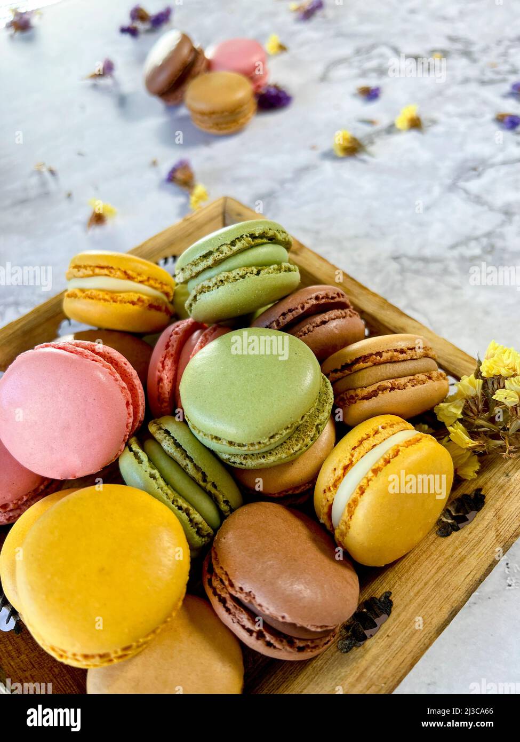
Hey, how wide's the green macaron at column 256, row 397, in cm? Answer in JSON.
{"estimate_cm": 4.5}

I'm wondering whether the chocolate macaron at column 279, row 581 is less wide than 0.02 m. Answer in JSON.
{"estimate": false}

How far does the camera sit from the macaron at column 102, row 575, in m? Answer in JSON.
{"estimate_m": 0.247}

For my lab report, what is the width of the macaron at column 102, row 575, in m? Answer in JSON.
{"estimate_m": 0.045}

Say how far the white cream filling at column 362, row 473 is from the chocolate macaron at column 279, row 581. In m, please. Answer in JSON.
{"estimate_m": 0.040}

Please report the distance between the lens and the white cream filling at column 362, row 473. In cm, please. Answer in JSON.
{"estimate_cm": 26.5}

